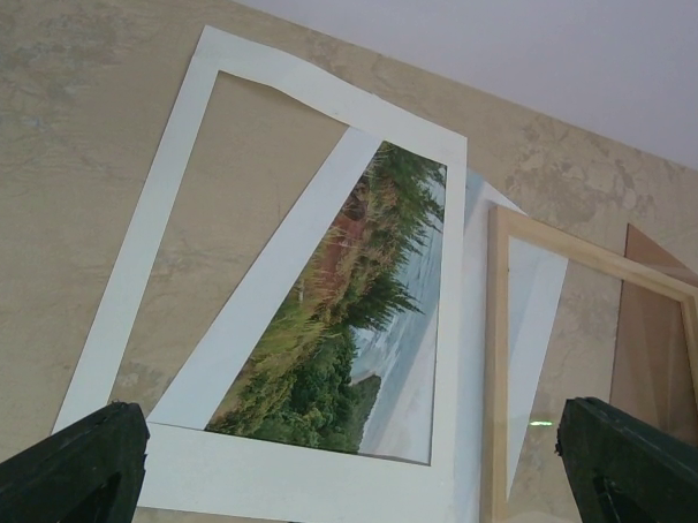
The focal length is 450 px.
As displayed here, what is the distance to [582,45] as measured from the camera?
50.5 centimetres

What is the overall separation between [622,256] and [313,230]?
421 mm

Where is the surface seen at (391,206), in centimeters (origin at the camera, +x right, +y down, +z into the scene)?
(4.1, -5.4, 44.6)

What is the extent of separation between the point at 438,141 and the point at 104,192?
0.341 meters

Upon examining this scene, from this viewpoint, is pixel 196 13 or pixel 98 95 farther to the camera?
pixel 196 13

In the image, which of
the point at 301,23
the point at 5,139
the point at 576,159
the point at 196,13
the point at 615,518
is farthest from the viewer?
the point at 576,159

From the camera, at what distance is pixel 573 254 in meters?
0.536

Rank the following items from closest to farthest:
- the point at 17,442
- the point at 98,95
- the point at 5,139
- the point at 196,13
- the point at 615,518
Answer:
the point at 615,518 → the point at 17,442 → the point at 5,139 → the point at 98,95 → the point at 196,13

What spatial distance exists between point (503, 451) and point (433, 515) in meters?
0.090

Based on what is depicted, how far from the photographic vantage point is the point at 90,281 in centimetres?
31.2

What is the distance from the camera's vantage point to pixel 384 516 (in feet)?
1.120

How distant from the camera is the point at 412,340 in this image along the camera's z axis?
405mm

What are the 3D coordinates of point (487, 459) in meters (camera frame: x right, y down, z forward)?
(0.122, 0.173, 0.391)

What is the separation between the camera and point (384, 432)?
0.365 metres

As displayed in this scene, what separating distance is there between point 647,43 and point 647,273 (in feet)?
0.911

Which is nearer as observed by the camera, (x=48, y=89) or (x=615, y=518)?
(x=615, y=518)

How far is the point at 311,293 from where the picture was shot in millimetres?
380

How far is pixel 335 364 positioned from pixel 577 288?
0.320 m

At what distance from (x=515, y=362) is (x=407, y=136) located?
0.852 feet

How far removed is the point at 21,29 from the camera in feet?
1.153

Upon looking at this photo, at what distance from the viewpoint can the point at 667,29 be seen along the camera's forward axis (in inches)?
19.08

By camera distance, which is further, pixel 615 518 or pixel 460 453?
pixel 460 453

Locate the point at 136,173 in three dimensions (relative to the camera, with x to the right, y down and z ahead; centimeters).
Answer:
(-16.7, -6.9, 35.2)
